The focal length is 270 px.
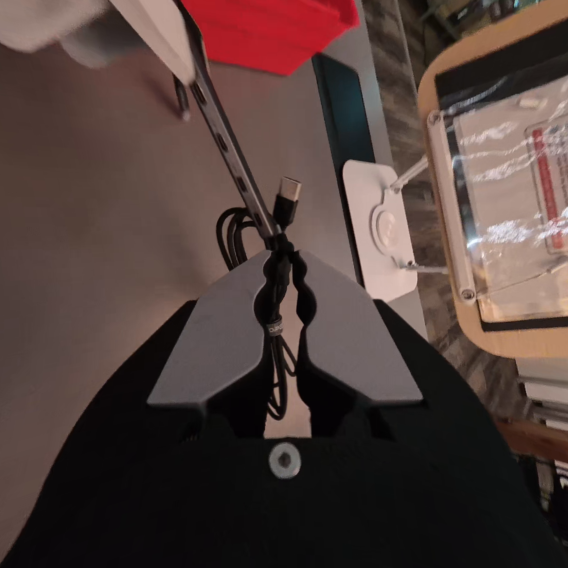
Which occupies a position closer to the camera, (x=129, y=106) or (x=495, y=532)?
(x=495, y=532)

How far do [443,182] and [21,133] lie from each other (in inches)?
14.39

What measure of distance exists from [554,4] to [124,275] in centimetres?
45.4

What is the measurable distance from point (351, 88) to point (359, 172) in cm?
14.8

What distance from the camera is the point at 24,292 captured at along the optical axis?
0.597ft

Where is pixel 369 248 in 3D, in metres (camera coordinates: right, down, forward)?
(0.133, -0.056, 0.420)

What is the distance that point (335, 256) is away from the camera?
37.5 cm

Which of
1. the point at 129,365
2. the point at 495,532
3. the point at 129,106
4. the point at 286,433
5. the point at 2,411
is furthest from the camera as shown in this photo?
the point at 286,433

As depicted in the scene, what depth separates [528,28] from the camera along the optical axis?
246 millimetres

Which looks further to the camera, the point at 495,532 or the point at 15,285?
the point at 15,285

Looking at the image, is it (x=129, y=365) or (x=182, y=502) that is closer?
(x=182, y=502)

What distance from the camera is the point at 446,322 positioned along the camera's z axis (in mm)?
2242

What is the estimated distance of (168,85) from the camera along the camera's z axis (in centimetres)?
24.9

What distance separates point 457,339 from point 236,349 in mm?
2760

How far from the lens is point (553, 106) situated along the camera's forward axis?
0.246 metres

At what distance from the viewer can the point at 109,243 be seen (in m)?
0.212

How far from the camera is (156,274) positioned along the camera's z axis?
0.232 m

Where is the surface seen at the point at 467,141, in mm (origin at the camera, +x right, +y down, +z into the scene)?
(196, -152, 280)

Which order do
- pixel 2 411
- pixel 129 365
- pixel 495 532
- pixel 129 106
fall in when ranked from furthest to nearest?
pixel 129 106
pixel 2 411
pixel 129 365
pixel 495 532

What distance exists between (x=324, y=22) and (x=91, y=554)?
370 millimetres

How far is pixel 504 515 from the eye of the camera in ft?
0.157

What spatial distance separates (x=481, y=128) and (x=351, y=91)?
0.798ft

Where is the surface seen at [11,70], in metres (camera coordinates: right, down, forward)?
(-0.186, -0.146, 0.183)
